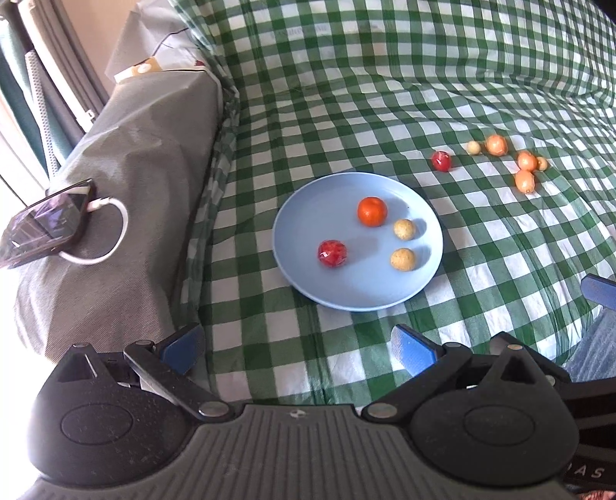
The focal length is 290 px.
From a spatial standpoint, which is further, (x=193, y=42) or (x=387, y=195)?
(x=193, y=42)

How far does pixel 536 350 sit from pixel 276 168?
0.442 meters

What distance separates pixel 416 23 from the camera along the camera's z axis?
437mm

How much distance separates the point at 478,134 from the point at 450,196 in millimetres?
187

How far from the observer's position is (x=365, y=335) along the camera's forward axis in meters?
0.276

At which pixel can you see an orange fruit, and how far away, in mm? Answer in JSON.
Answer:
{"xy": [372, 210], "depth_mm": 330}

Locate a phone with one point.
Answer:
(42, 223)

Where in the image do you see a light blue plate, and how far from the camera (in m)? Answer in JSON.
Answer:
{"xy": [304, 208], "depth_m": 0.361}

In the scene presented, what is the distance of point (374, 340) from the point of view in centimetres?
27.2

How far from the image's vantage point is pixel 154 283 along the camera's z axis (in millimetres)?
239

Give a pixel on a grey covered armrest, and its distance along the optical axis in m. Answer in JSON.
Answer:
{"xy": [146, 162], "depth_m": 0.289}

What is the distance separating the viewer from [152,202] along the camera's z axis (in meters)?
0.279

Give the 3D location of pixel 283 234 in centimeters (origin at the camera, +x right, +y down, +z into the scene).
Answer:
(-1.9, -2.6, 33.5)

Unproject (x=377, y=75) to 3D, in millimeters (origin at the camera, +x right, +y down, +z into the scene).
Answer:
(170, -399, 527)

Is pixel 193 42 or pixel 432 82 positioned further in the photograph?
pixel 432 82

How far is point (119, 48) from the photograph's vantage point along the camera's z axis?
0.438 metres

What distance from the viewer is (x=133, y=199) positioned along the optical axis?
0.259m

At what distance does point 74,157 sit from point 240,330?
0.307 m

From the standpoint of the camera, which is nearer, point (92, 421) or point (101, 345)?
point (92, 421)

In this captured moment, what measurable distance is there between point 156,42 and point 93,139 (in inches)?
15.36

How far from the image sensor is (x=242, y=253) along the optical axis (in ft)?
1.156

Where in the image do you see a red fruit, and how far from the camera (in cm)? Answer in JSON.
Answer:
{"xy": [332, 253], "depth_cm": 30.5}
